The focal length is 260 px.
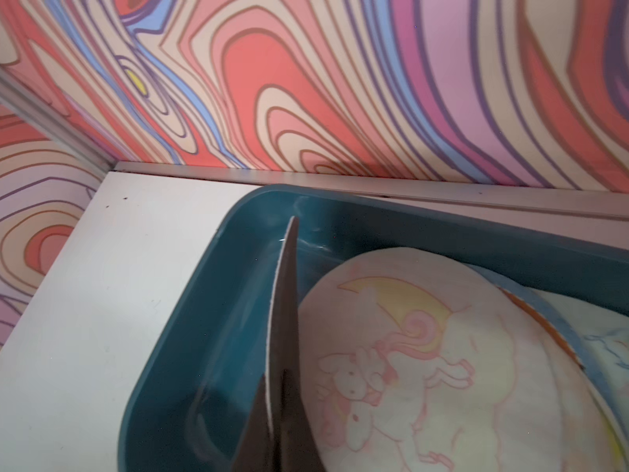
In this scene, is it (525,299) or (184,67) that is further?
(184,67)

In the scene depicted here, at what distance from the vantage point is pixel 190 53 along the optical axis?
0.244 meters

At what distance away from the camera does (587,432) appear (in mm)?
168

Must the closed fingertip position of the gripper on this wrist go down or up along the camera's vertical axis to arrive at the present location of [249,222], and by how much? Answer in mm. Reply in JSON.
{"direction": "up", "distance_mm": 63}

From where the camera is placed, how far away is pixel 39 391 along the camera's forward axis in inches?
11.70

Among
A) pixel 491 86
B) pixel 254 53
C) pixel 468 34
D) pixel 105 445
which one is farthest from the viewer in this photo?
pixel 105 445

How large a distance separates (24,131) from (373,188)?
57.4cm

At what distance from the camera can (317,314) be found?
0.742 ft

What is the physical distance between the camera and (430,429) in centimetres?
17.6

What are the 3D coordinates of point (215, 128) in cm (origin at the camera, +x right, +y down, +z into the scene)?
(-12.9, -12.8, 32.5)

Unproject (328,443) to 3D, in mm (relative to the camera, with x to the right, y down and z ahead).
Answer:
(8, 133, 184)

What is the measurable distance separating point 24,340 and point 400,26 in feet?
1.921

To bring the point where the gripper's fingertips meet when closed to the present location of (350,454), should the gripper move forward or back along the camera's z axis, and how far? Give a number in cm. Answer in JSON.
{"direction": "forward", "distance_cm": 8.5}

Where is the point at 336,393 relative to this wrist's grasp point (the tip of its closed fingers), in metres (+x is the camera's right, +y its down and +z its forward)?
(0.027, 0.056, 0.101)

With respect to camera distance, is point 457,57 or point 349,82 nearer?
point 457,57

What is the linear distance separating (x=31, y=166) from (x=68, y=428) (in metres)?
0.412

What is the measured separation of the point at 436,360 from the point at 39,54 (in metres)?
0.536

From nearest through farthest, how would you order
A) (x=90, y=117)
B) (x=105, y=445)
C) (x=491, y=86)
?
(x=491, y=86) < (x=105, y=445) < (x=90, y=117)

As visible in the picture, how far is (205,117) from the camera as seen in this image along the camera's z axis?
31.2cm

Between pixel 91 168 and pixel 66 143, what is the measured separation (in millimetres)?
59

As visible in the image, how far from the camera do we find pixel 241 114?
11.50 inches

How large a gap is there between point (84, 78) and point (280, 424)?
45.0 cm

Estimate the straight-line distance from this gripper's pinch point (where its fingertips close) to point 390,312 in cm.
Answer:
13.3

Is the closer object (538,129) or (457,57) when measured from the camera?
(457,57)

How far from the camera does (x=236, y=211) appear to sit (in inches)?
9.57

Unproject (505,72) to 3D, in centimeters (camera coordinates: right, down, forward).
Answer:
(12.9, -10.4, 19.9)

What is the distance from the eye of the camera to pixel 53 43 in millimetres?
275
